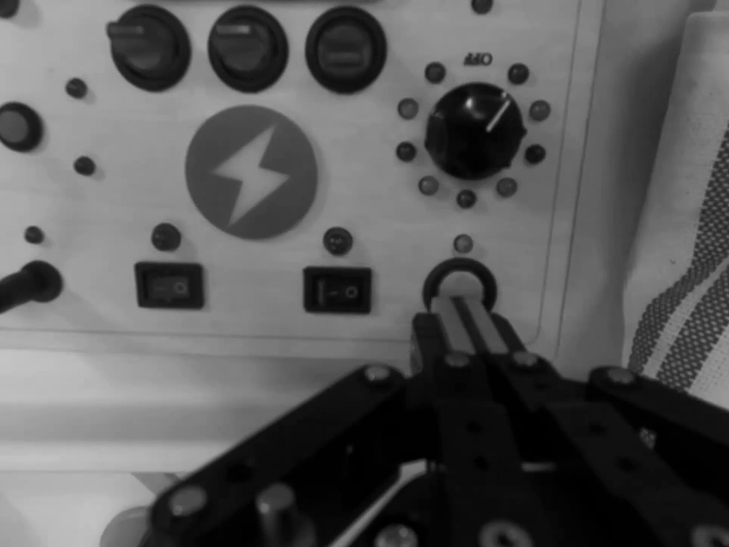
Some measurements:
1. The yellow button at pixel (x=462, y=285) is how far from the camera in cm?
Approx. 17.2 cm
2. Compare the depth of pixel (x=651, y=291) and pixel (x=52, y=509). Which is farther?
Pixel (x=52, y=509)
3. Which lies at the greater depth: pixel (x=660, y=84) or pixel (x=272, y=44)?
Pixel (x=660, y=84)
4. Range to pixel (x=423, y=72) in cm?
Approx. 15.6 cm
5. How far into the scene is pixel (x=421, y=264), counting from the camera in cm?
Approx. 17.2 cm
